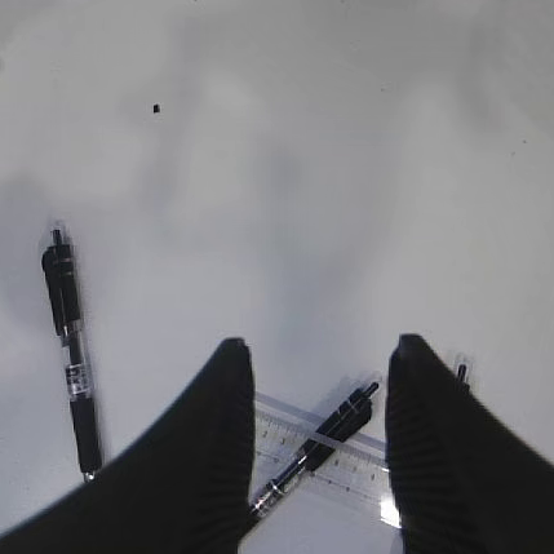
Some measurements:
How far is the ruler located at (351, 478) from the tool's pointing line, up or down, in the wrist camera image (cm)? Just the number. Use signs: + is down.
Answer: +19.2
am i left of the ruler located at (351, 478)
True or false?
Answer: true
In the direction the fingers point, how far is the ruler located at (351, 478) ahead of the jaws (cm)? Just the number.
Answer: 15.2
